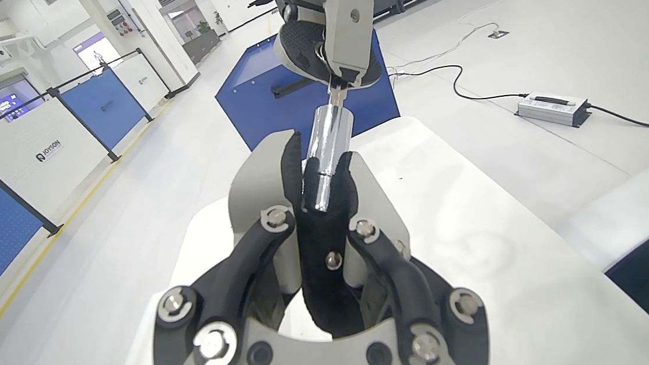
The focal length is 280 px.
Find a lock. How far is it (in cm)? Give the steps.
Pixel: (326, 165)
Opposite edges: (309, 145), (344, 152)
Size in the image = sqrt((344 - 309)^2 + (152 - 145)^2) = 36 px
True size ≈ 1.6 cm
Depth = focal length * true size / size in the image = 280 * 1.6 / 36 = 12.4 cm
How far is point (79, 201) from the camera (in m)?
3.048
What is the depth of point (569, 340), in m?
0.237
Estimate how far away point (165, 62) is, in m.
5.681
